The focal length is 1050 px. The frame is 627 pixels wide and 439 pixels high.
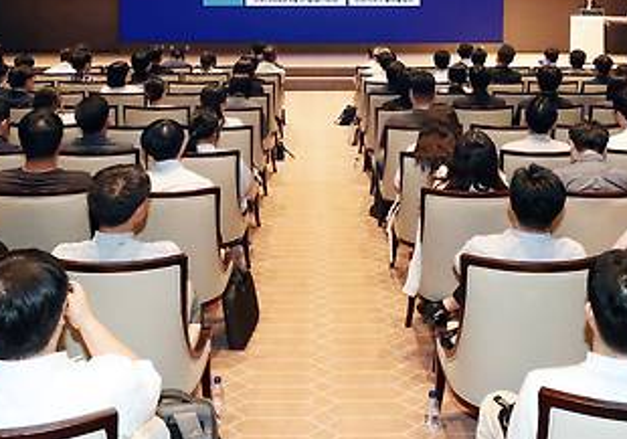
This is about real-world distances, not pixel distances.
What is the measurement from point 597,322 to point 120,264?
4.60 ft

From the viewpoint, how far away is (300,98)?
13.5 m

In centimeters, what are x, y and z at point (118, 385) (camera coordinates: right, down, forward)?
(-39, 33, 213)

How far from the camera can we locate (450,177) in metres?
4.34

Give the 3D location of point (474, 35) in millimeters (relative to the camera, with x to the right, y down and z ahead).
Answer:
(2540, -2909, 16477)

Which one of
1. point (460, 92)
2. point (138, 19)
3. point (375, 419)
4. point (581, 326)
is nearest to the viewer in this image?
point (581, 326)

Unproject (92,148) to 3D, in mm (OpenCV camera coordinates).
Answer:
(-1085, -348, 5146)

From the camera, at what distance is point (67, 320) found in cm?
239

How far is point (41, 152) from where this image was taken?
426cm

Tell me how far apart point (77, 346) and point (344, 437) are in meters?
1.05

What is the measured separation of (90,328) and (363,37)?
569 inches

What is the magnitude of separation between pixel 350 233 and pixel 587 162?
8.02 ft

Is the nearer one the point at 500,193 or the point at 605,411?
the point at 605,411

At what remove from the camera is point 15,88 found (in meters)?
7.65

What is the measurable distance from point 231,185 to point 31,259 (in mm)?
3033

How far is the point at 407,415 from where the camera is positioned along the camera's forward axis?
3931 mm

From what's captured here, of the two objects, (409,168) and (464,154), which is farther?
(409,168)

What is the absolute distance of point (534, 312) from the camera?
10.3 ft

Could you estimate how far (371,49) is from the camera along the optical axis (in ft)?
53.4

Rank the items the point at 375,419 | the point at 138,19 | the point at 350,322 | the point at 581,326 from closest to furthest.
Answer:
the point at 581,326 < the point at 375,419 < the point at 350,322 < the point at 138,19

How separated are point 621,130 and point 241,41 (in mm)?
10902

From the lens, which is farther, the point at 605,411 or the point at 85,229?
the point at 85,229

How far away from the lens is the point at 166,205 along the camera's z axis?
4.13m
